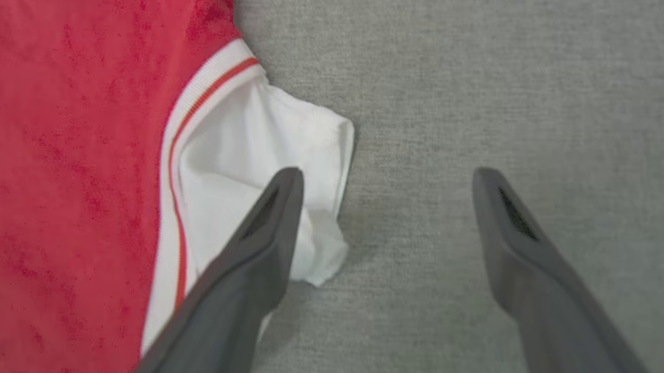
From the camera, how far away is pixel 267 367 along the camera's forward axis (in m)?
0.18

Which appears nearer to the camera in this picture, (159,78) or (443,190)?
(443,190)

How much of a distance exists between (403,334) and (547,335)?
103 millimetres

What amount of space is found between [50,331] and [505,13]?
0.24 m

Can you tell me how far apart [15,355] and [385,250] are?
171 millimetres

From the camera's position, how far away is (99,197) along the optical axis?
0.654ft

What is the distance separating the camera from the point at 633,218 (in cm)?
14.9

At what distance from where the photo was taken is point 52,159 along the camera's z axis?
208mm

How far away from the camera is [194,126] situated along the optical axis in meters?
0.17

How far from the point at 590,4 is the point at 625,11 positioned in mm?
14

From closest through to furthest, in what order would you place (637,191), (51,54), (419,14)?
1. (637,191)
2. (419,14)
3. (51,54)

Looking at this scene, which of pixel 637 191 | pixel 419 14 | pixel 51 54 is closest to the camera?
pixel 637 191

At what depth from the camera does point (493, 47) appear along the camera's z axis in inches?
6.58

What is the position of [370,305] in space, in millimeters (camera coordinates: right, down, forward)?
(15, 45, 170)

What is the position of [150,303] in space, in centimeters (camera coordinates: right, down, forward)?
(-7.3, 4.7, 18.9)

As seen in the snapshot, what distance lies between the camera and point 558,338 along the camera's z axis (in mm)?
66

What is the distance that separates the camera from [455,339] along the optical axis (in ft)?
0.53

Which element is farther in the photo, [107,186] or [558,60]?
[107,186]

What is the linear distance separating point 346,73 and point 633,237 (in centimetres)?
12.6

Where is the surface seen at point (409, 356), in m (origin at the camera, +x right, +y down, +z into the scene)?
(0.029, 0.063, 0.166)

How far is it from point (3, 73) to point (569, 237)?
266 mm

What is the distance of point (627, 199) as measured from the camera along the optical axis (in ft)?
0.49

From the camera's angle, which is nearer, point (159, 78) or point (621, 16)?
point (621, 16)
